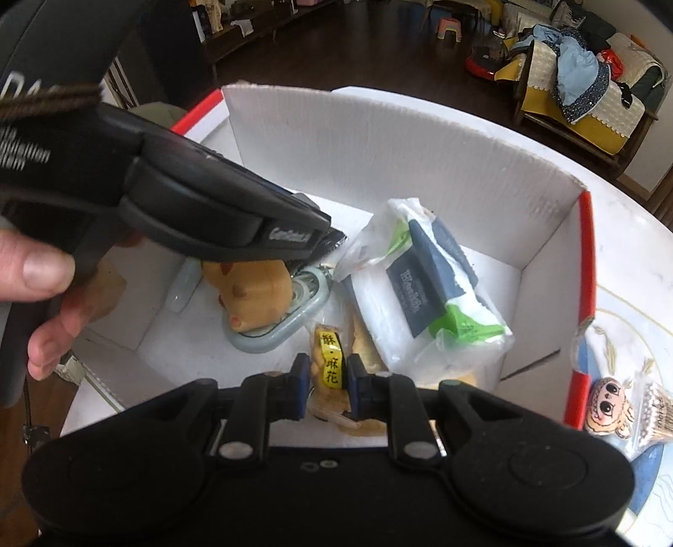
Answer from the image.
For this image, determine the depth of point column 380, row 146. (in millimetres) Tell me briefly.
Along the camera's viewing axis, point column 380, row 146 is 201 millimetres out.
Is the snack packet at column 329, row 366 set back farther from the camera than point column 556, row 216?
No.
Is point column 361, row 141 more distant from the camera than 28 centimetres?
No.
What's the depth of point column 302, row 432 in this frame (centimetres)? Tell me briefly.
Measured from the camera, point column 302, row 432 is 19.3 centimetres away.
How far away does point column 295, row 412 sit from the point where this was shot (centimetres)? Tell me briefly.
In this image, the depth of point column 295, row 412 is roughly 9.3 centimetres.
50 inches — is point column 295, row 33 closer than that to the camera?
No.
